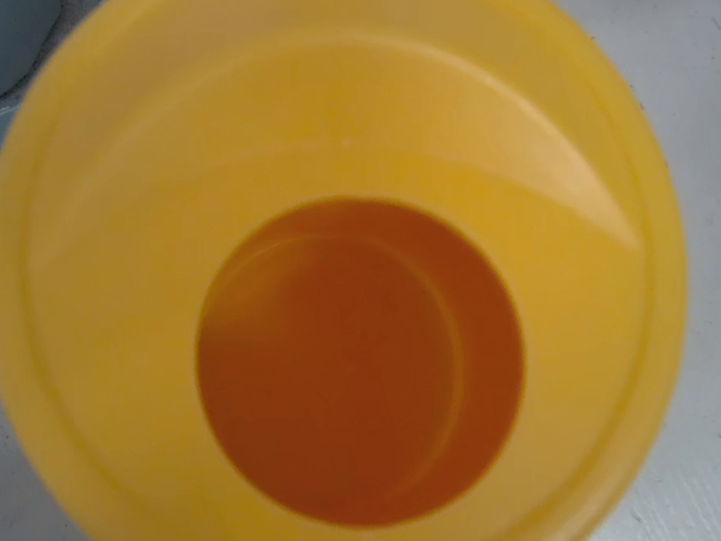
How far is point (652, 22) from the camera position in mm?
255

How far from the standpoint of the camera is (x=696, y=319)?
0.22 meters

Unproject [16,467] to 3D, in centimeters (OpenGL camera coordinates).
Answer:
(-11.5, -6.2, -16.7)

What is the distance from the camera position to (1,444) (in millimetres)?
168

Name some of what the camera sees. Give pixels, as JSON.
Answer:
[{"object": "yellow plastic watering can", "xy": [340, 127]}]

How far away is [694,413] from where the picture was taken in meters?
0.21

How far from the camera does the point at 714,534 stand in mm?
198

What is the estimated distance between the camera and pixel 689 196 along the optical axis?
0.23m

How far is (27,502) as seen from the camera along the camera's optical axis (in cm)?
16.5

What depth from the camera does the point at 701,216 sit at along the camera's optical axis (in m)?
0.23
